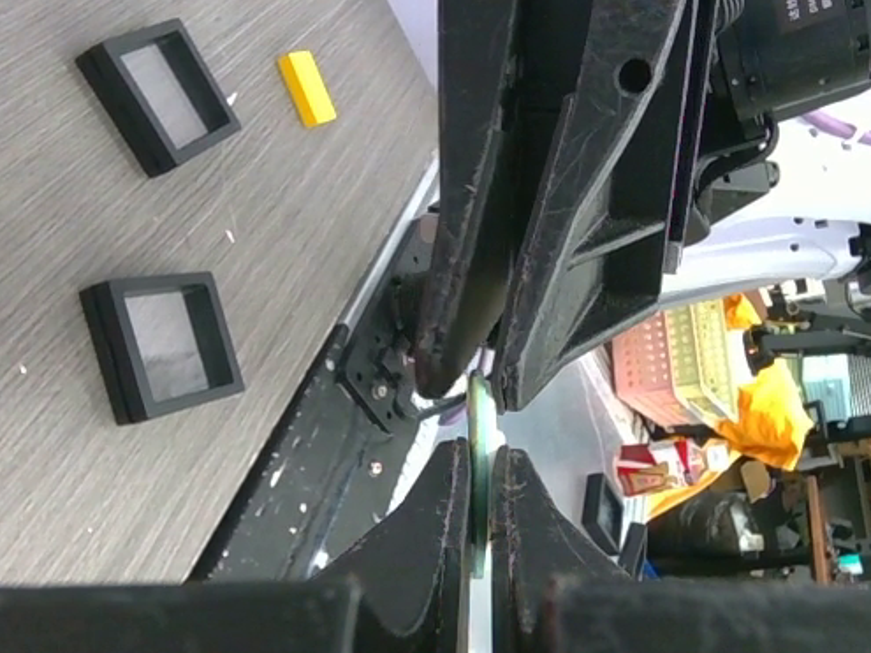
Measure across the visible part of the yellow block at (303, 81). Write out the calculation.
True size ≈ 5.1 cm
Edges: (292, 54), (321, 123)
Apparent size = sqrt((321 - 292)^2 + (123 - 54)^2) = 75 px
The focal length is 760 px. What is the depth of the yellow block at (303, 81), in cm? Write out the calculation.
Depth = focal length * true size / apparent size = 760 * 5.1 / 75 = 51.7 cm
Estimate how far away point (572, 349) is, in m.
0.187
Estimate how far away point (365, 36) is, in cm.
65.4
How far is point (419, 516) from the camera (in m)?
0.098
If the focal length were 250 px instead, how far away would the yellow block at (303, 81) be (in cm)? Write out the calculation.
Depth = focal length * true size / apparent size = 250 * 5.1 / 75 = 17.0 cm
